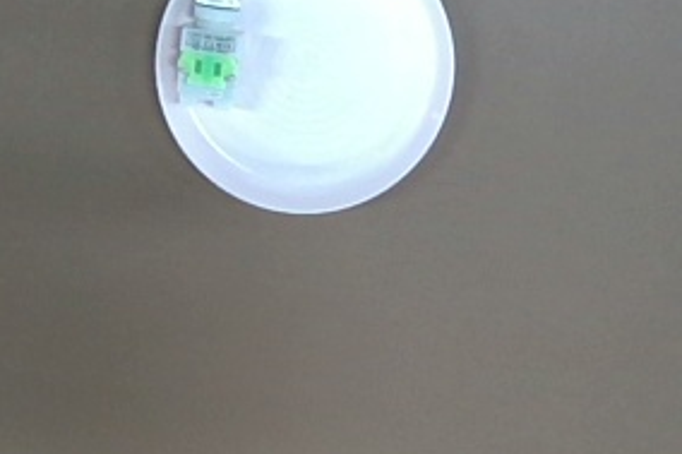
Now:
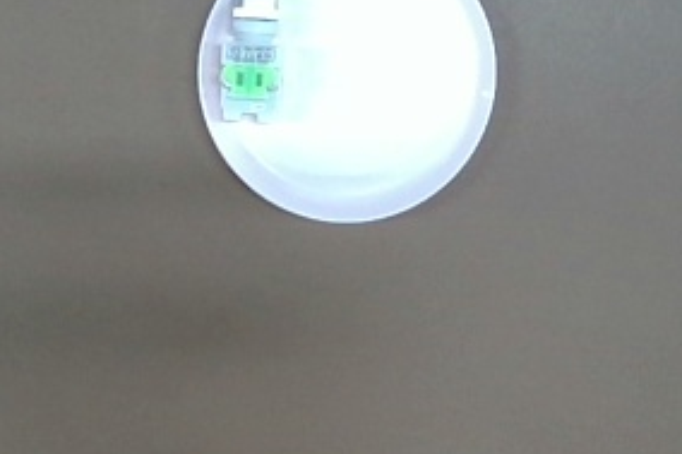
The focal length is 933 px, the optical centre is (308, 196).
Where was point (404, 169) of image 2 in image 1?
[356, 163]
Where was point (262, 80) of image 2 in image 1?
[221, 70]
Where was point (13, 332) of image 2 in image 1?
out of view
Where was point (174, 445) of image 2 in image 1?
[112, 408]
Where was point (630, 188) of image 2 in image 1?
[573, 197]
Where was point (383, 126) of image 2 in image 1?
[338, 119]
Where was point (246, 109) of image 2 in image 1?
[202, 96]
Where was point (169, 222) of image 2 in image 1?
[119, 196]
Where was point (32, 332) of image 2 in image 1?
out of view
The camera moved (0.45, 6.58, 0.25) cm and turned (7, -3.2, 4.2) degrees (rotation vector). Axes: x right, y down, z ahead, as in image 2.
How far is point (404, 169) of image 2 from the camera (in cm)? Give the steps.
In image 1: (356, 163)
Lens distortion: small
With the camera's turn undone = (356, 163) rotated by (-7, 3.2, -4.2) degrees = (410, 272)
Parallax in y = 272 - 169 = 103 px
Pixels from centre = 272 - 196 = 76 px
Depth = (focal length · move down - pixels from centre · move ahead) / parallax = (933 · 6.58 - 76 · 0.25) / 103 = (6139.14 - 19) / 103 = 6120.14 / 103 = 59.4 cm
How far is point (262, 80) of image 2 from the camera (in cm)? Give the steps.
In image 1: (221, 70)
Lens distortion: small
With the camera's turn undone = (221, 70) rotated by (-7, 3.2, -4.2) degrees = (269, 190)
Parallax in y = 190 - 80 = 110 px
Pixels from centre = 190 - 196 = -6 px
Depth = (focal length · move down - pixels from centre · move ahead) / parallax = (933 · 6.58 - (-6) · 0.25) / 110 = (6139.14 - (-1.5)) / 110 = 6140.64 / 110 = 55.8 cm
